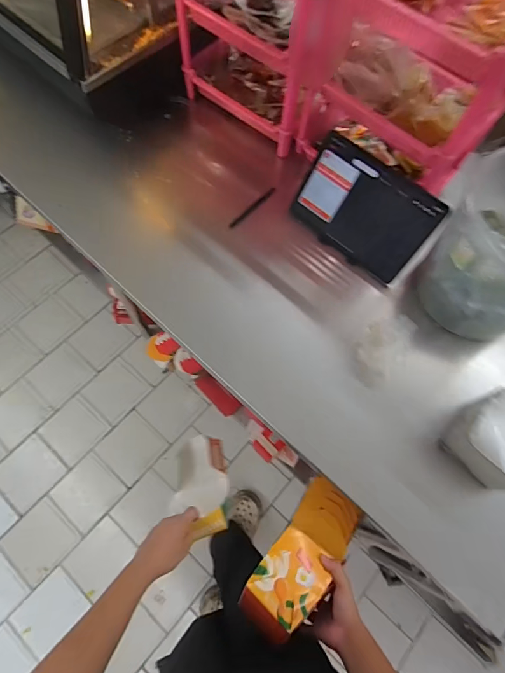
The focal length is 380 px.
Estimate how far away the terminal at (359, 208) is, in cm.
69.5
